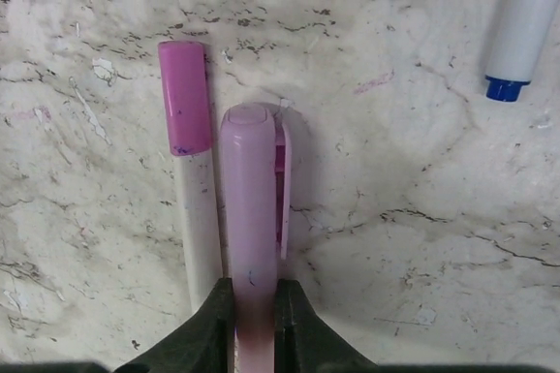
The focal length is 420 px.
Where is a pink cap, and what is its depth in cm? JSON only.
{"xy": [181, 53], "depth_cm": 11.2}
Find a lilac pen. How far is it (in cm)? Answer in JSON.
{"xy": [255, 142], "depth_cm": 11.0}
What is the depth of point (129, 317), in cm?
18.8
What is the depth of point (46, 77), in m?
0.14
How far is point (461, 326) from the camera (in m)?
0.14
